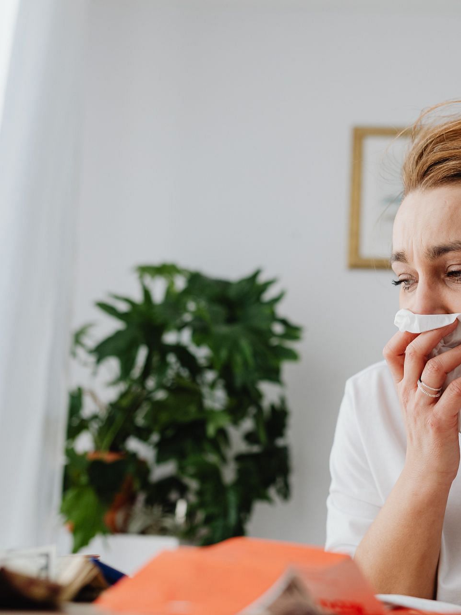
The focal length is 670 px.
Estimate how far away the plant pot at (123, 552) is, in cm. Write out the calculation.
Opposite edges: (81, 549), (175, 548)
Physical size: about 29.3 cm
Size in the image = sqrt((175 - 81)^2 + (549 - 548)^2) = 94 px
Depth = focal length * physical size / size in the image = 670 * 29.3 / 94 = 208.8 cm
